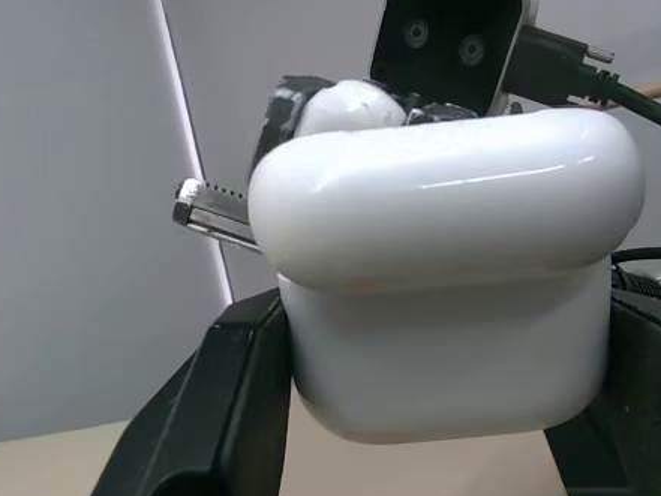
> Could you work out the distance between the small glossy white rounded case at pixel <454, 268> and the spot at <294, 239>, in inches?
About 0.8 inches
> What distance is the small glossy white rounded case at pixel <454, 268> from the camera at, in inches?
About 2.9 inches
> how far away is the spot at <504, 17> from the camera in this shot
Use inches.
About 6.7 inches
> Please report the distance between the lens and the spot at <595, 155>. Use inches.
About 2.7 inches
> Camera distance of the spot at <370, 370>, in inches?
About 3.4 inches
> what is distance between the spot at <451, 315> and the spot at <370, 370>
Use inches.
About 0.6 inches
> How far is the spot at <504, 17> located from the spot at <329, 253>, in inches?
About 5.0 inches
> please estimate depth for the spot at <451, 315>
Use inches.
About 3.3 inches
